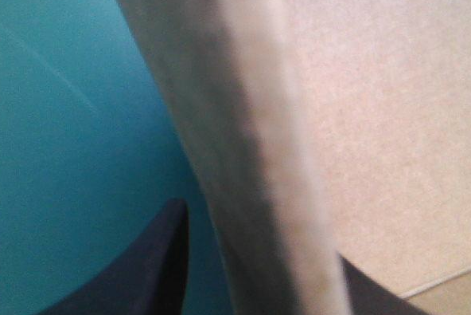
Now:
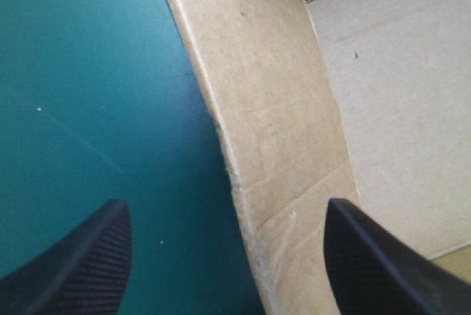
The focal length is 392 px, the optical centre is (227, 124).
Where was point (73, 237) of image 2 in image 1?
on the gripper
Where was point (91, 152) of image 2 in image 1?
[44, 70]
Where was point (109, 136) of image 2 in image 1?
[71, 49]
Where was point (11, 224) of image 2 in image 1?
out of view
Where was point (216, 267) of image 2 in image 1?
[211, 234]
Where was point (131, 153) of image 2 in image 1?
[102, 76]
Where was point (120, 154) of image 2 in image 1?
[86, 75]
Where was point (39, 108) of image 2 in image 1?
out of view
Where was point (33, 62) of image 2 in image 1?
out of view
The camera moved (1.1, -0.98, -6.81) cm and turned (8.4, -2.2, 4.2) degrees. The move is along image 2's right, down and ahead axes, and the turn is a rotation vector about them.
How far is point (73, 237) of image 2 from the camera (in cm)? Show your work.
Match in image 1: it moves with the camera, so can't triangulate
Depth ~ 9.2 cm
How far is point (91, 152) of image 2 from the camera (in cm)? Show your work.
Match in image 1: (44, 70)
Lens distortion: small
Without the rotation = (44, 70) rotated by (-8.4, 2.2, -4.2) degrees = (62, 141)
Parallax in x = 62 - 91 = -29 px
Pixels from centre = 62 - 227 = -165 px
Depth = (focal length * move right - pixels from centre * move ahead) / parallax = (392 * 1.1 - (-165) * (-6.81)) / (-29) = (431.2 - 1123.65) / (-29) = -692.45 / (-29) = 23.9 cm
